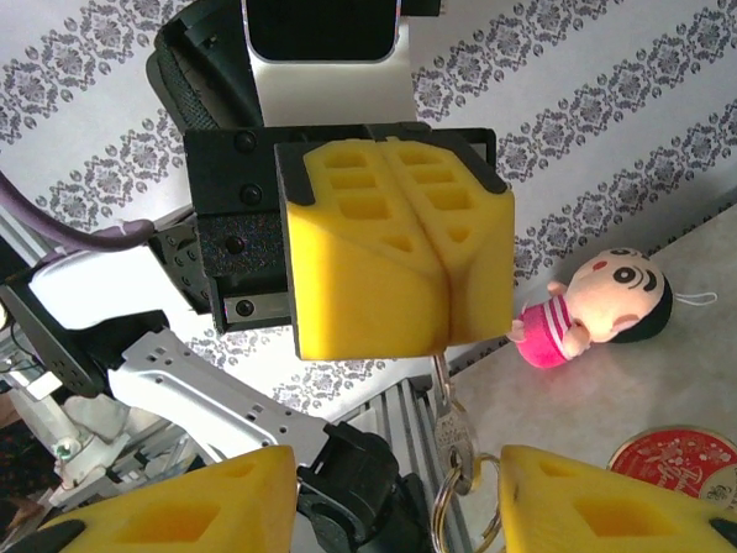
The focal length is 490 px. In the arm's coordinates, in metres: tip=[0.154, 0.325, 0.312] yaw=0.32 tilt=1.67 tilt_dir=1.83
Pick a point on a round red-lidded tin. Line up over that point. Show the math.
Round red-lidded tin: at (679, 462)
Where the gripper would land: below the picture
Offset right in the picture ≈ 0.086 m
Offset up in the picture ≈ 0.212 m
Picture right, in the arm's axes = (cos(yaw), sin(yaw)) = (cos(0.32), sin(0.32)) = (0.949, 0.315)
Picture up, in the arm's axes = (-sin(yaw), cos(yaw)) = (-0.315, 0.949)
Move = offset right · picture right + offset up · picture up = 0.086 · (0.949, 0.315) + 0.212 · (-0.315, 0.949) = (0.015, 0.228) m
New position = tip + move = (0.154, 0.325) + (0.015, 0.228) = (0.169, 0.553) m
Distance to move = √(0.015² + 0.228²) = 0.228 m
Lined up already (within 0.02 m)? 0.228 ≥ 0.02, so no
